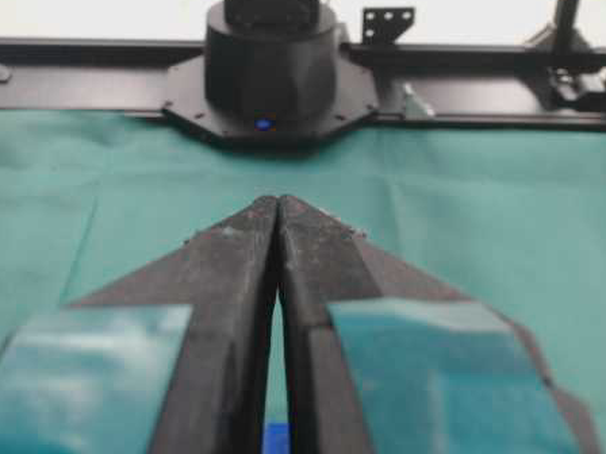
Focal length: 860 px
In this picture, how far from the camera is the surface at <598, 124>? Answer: Its depth is about 81 cm.
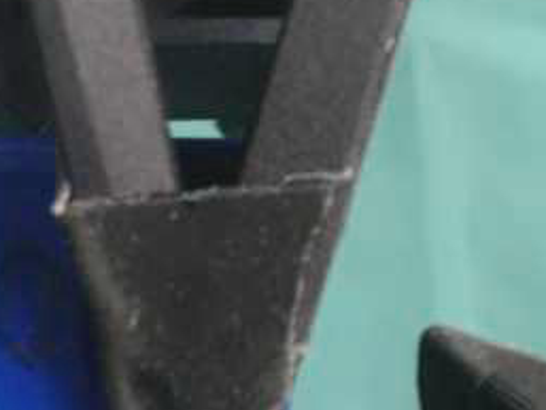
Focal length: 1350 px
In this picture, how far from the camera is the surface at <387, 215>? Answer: Its depth is about 52 cm.
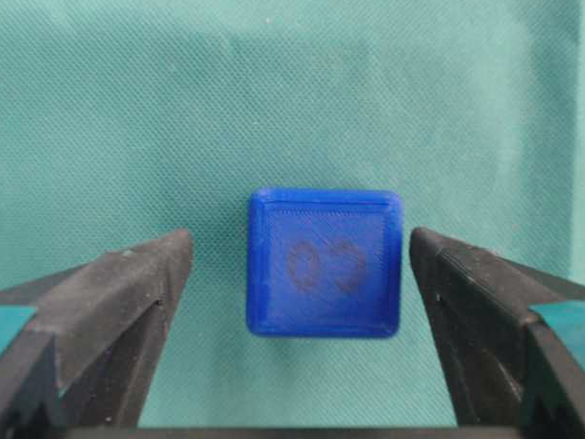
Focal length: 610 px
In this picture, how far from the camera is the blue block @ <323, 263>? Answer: Its depth is about 15 cm.
